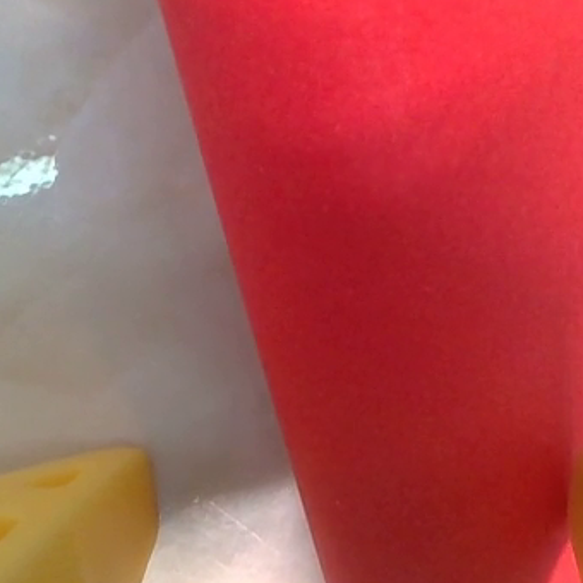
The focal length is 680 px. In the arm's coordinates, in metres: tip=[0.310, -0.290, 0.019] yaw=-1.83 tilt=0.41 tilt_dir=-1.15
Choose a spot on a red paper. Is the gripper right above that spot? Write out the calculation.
Red paper: pixel (460, 28)
Spot straight below the gripper: (354, 464)
Gap right in the picture ≈ 0.014 m
Gap up in the picture ≈ 0.061 m
Picture right, in the arm's axes = (cos(yaw), sin(yaw)) = (cos(-1.83), sin(-1.83)) = (-0.256, -0.967)
Picture up, in the arm's axes = (-sin(yaw), cos(yaw)) = (0.967, -0.256)
Move = gap right × picture right + gap up × picture up = 0.014 × (-0.256, -0.967) + 0.061 × (0.967, -0.256) = (0.055, -0.029) m
New position = tip + move = (0.310, -0.290) + (0.055, -0.029) = (0.365, -0.319) m
Length of the move = √(0.055² + (-0.029)²) = 0.062 m
Lined up (within 0.02 m)? 0.062 ≥ 0.02, so no
